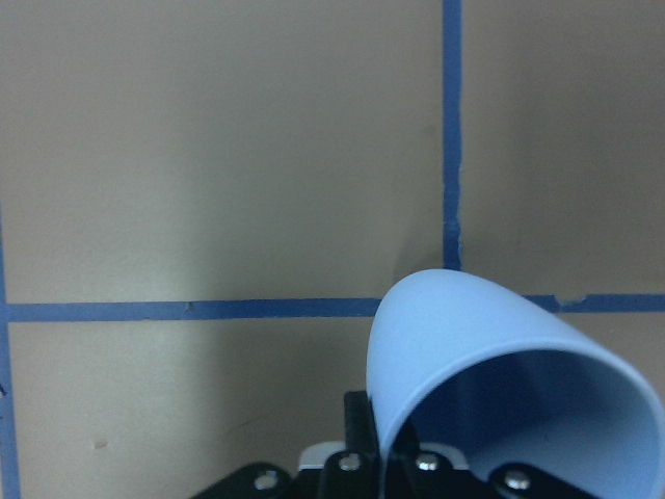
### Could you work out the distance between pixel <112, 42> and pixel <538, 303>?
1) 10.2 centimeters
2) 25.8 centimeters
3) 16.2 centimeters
2)

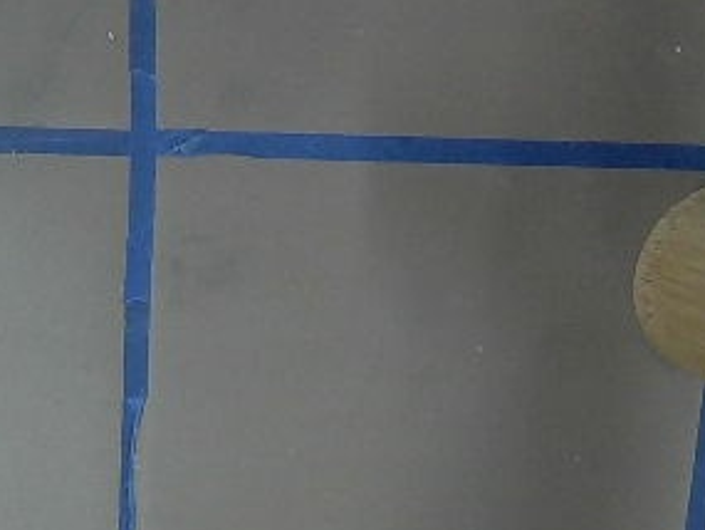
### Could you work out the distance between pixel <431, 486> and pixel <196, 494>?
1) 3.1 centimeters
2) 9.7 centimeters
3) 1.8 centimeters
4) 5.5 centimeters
2)

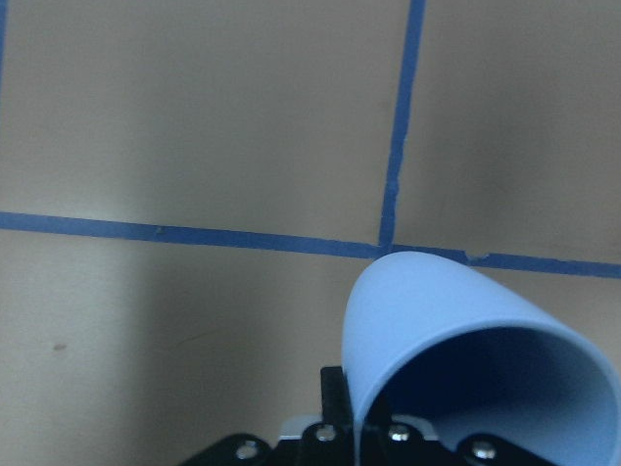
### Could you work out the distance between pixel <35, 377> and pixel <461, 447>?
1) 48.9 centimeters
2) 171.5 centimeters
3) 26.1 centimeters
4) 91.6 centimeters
3)

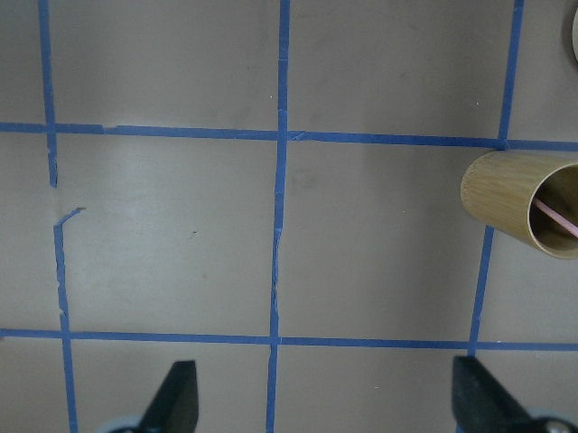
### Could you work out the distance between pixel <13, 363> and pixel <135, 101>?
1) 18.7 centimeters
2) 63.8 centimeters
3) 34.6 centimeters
3)

